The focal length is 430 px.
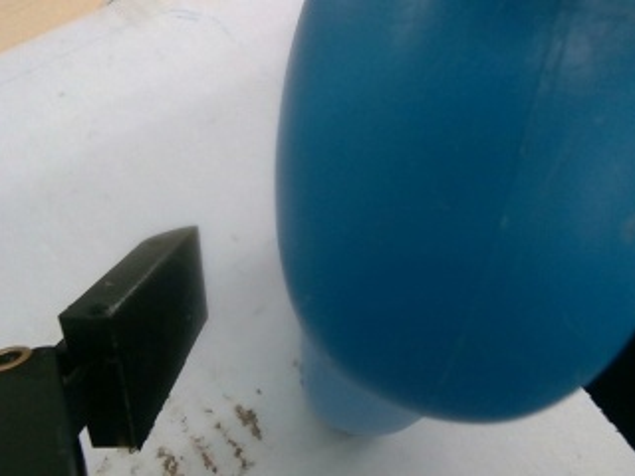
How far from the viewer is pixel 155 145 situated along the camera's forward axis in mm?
238

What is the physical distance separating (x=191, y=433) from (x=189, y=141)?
149mm

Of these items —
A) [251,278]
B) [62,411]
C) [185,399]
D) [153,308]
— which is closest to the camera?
[62,411]

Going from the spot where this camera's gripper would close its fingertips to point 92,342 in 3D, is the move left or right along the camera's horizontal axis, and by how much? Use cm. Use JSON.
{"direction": "left", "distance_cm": 4.6}

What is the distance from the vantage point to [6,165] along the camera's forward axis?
0.23 meters

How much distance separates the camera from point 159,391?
0.266ft

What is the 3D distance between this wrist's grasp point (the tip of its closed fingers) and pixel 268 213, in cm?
11.6

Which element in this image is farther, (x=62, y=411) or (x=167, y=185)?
(x=167, y=185)

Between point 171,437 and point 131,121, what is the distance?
0.553 feet

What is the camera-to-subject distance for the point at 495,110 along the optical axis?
0.104ft

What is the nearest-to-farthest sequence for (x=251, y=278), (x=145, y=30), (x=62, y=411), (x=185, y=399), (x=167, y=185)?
1. (x=62, y=411)
2. (x=185, y=399)
3. (x=251, y=278)
4. (x=167, y=185)
5. (x=145, y=30)

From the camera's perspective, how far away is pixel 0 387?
5.9 cm

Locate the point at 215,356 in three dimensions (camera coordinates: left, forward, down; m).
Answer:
(0.045, 0.193, 0.053)

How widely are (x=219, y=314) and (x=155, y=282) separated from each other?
4.90 inches

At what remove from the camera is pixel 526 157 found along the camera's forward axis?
0.03 meters

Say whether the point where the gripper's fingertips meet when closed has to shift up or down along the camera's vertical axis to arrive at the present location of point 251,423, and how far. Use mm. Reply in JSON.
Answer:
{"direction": "down", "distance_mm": 71}

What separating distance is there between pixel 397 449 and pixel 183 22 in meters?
0.28

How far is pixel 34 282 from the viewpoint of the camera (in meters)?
0.21

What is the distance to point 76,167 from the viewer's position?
0.23 meters

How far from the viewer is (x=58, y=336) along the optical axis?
0.20 meters

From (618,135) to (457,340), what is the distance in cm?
2.3

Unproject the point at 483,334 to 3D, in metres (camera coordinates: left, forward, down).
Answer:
(-0.016, 0.040, 0.009)

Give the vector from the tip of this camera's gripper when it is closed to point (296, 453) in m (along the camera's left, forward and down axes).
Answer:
(0.020, 0.064, 0.081)

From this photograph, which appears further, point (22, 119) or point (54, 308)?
point (22, 119)

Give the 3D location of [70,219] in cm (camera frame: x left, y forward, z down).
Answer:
(12.5, 21.9, -1.0)

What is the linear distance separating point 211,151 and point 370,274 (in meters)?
0.21
